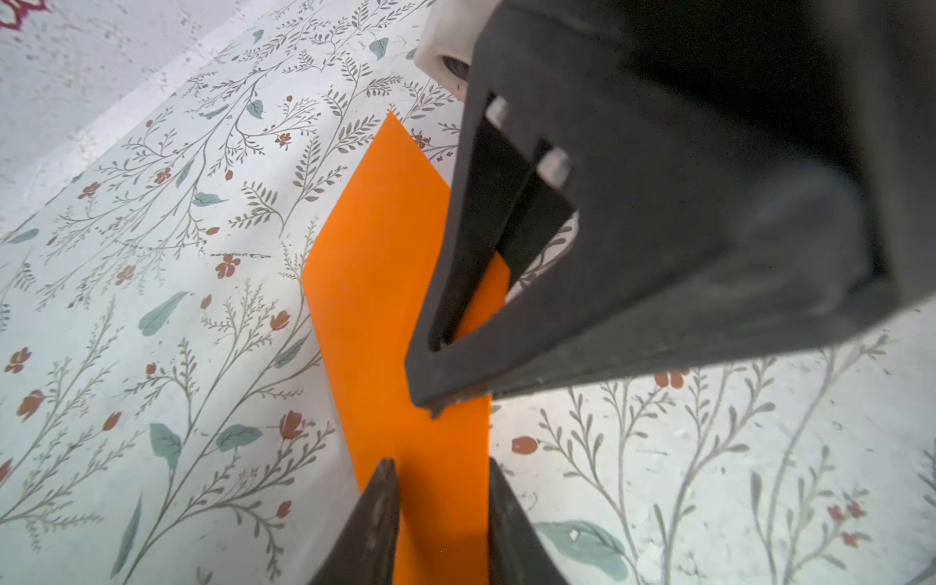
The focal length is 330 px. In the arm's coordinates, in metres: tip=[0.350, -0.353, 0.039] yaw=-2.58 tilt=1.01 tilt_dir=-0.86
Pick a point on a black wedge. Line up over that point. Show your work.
Black wedge: at (430, 405)
Where the gripper would land: (437, 479)
Error right in the image ~ 0.003 m
Error up in the image ~ 0.015 m
Image right, in the arm's axes = (cos(yaw), sin(yaw)) = (cos(-2.58), sin(-2.58)) = (-0.846, -0.533)
Image up, in the arm's axes = (-sin(yaw), cos(yaw)) = (0.533, -0.846)
Move = error right * image right + error up * image up = 0.003 * (-0.846, -0.533) + 0.015 * (0.533, -0.846) = (0.005, -0.014) m
New position = tip + move = (0.350, -0.353) + (0.005, -0.014) = (0.355, -0.367) m
Length of the move = sqrt(0.005**2 + (-0.014)**2) = 0.015 m
Lined up before the move (within 0.02 m)? 0.015 < 0.02, so yes
